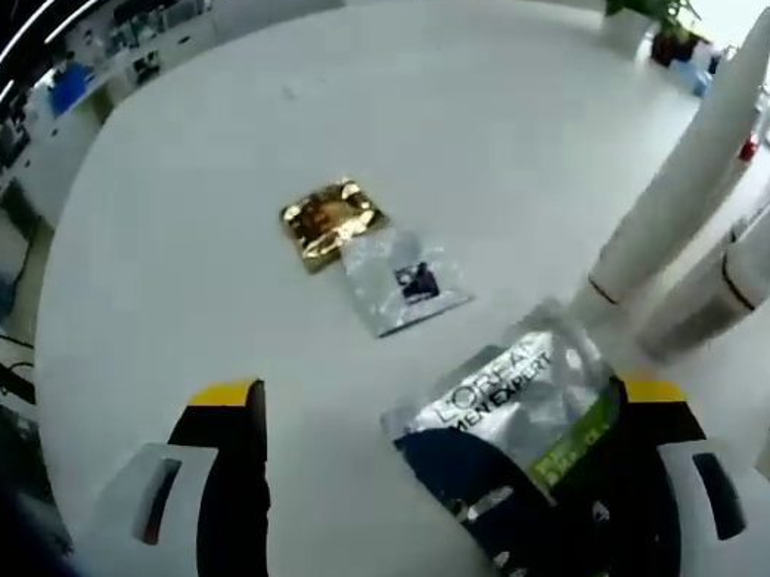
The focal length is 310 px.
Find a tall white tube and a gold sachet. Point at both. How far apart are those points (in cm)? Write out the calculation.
Tall white tube: pixel (660, 230), depth ~ 9.8 cm
Gold sachet: pixel (335, 213), depth ~ 21.1 cm
Offset in the image plane ~ 15.6 cm
Depth offset = 21.1 - 9.8 = 11.3 cm
Straight-line distance = sqrt(offset in the image plane**2 + depth offset**2) = sqrt(15.6**2 + 11.3**2) = 19.3 cm
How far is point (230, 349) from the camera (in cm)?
15.1
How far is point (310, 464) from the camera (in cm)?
11.9
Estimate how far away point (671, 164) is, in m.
0.083
